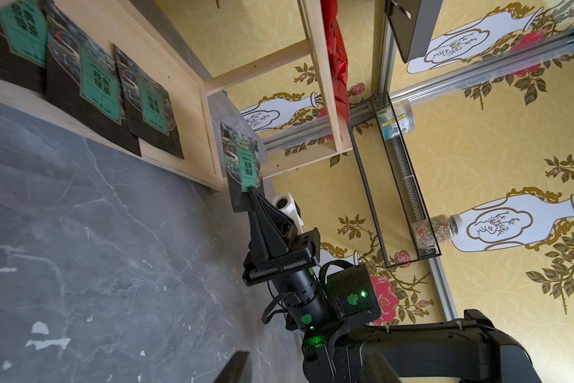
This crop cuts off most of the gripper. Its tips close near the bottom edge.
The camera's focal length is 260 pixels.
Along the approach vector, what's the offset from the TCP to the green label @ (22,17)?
Around 139 millimeters to go.
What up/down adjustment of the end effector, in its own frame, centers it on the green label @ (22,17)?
Go 123 millimeters up.
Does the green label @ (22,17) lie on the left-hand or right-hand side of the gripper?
That's left.
